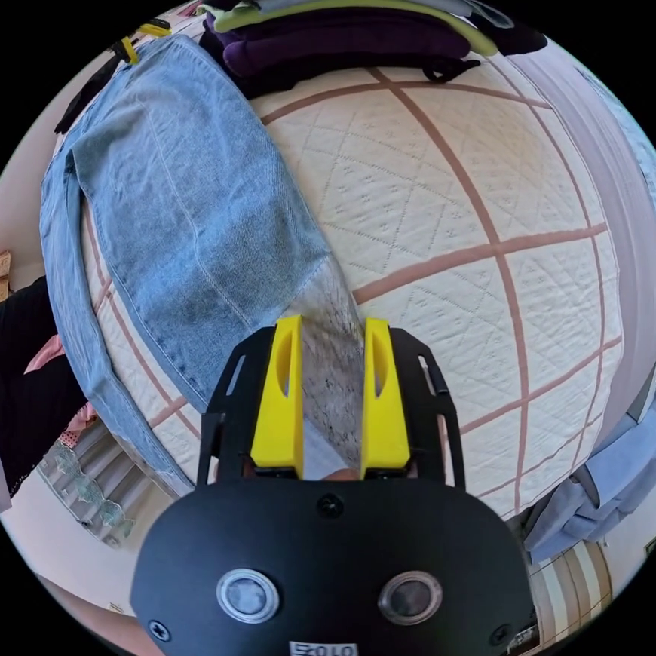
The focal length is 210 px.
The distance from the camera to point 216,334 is 16 centimetres.
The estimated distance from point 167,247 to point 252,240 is 8 centimetres.
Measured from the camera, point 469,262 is 13 centimetres away.
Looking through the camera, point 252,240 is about 14 centimetres away.
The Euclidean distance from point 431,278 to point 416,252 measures 2 centimetres.
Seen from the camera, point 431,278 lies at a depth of 13 centimetres.
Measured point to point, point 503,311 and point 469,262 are 5 centimetres apart.
